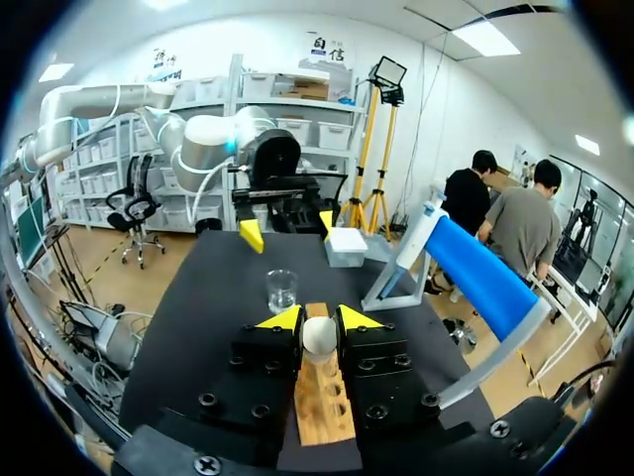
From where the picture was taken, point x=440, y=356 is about 33.7cm away.
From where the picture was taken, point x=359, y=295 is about 50.6cm away.
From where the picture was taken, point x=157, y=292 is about 120.7cm away.
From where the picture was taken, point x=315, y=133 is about 181.1cm away.
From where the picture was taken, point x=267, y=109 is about 181.9cm away.
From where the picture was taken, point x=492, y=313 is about 17.8cm away.
